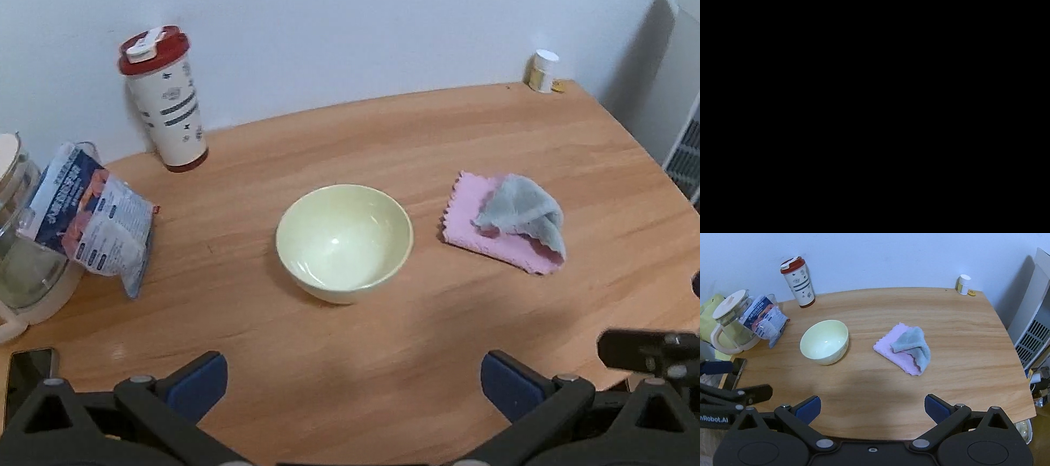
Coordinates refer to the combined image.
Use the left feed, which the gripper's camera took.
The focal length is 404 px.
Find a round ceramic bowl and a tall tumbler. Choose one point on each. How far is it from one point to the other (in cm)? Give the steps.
Round ceramic bowl: pixel (344, 244), depth ≈ 38.3 cm
Tall tumbler: pixel (166, 98), depth ≈ 39.9 cm
Offset in the image plane ≈ 26.5 cm
Depth offset = 39.9 - 38.3 = 1.6 cm
Straight-line distance = sqrt(offset in the image plane^2 + depth offset^2) = sqrt(26.5^2 + 1.6^2) = 26.5 cm
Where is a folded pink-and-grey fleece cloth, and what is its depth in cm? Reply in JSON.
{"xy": [509, 222], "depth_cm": 40.6}
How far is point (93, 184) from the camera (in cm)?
36.2
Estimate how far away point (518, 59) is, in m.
0.57
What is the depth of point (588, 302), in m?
0.36
